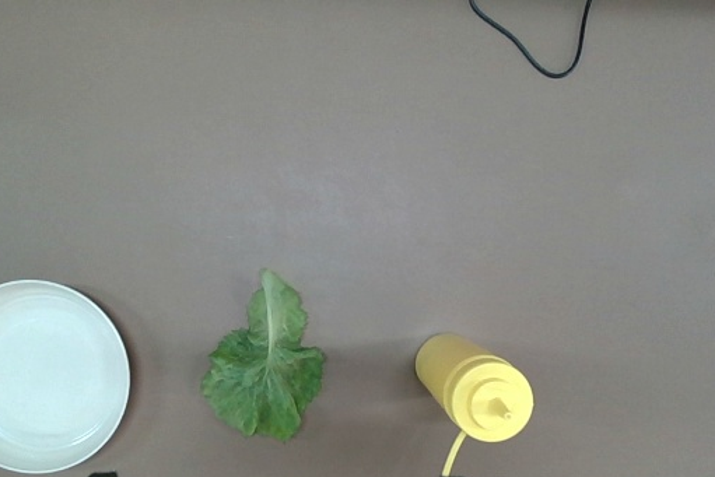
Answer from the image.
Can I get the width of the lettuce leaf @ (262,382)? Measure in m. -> 0.112 m, roughly.
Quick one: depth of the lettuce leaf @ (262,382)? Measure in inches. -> That's 21.8 in.
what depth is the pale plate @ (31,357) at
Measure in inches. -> The depth is 22.2 in.
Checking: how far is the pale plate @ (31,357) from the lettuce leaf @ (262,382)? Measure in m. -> The distance is about 0.245 m.
